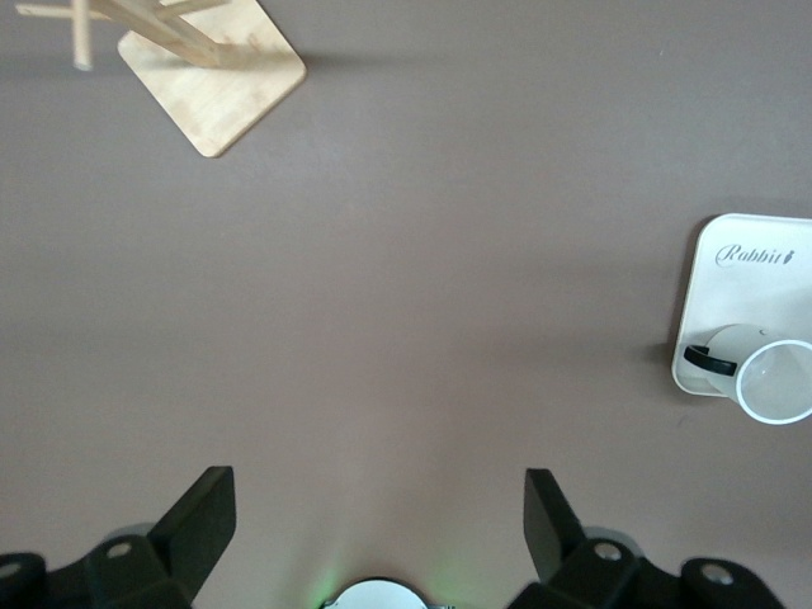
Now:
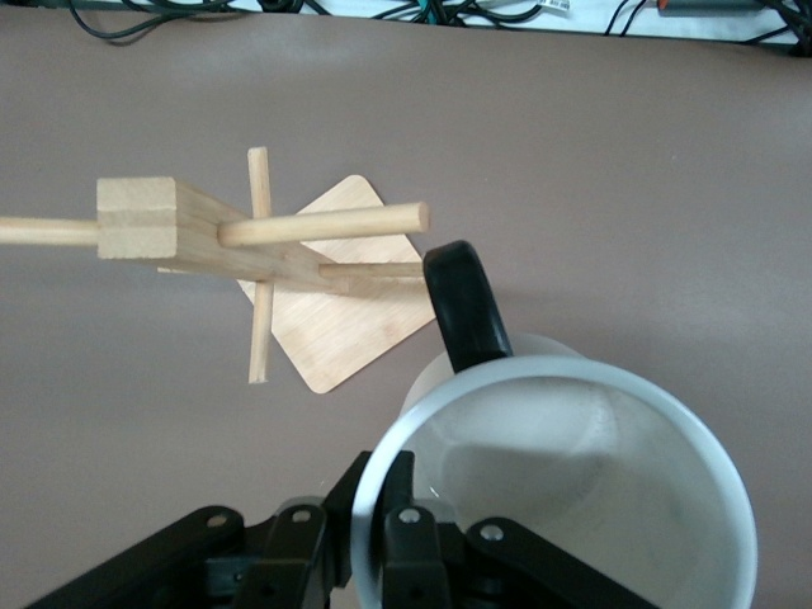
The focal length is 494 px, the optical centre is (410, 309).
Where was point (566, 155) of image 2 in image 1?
out of view
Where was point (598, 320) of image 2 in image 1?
[435, 76]
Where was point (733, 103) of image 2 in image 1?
out of view
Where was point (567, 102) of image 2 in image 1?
out of view
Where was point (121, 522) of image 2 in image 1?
[72, 276]
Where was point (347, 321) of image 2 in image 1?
[222, 92]
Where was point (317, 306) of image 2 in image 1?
[196, 80]
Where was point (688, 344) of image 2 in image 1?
[513, 93]
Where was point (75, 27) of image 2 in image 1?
out of view
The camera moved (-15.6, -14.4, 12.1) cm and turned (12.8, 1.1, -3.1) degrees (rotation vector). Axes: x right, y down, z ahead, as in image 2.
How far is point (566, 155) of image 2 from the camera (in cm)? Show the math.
In image 1: out of view, so can't triangulate
Depth ≈ 48.1 cm
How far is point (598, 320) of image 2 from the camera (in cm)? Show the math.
In image 1: (435, 76)
Lens distortion: small
Corrected for the turn = (435, 76) rotated by (-12.8, -1.1, 3.1) degrees = (433, 201)
Parallax in x = 433 - 598 = -165 px
Pixels from centre = 433 - 410 = 23 px
Depth = (focal length * move right - pixels from centre * move ahead) / parallax = (494 * (-15.6) - 23 * 12.1) / (-165) = (-7706.4 - 278.3) / (-165) = -7984.7 / (-165) = 48.4 cm
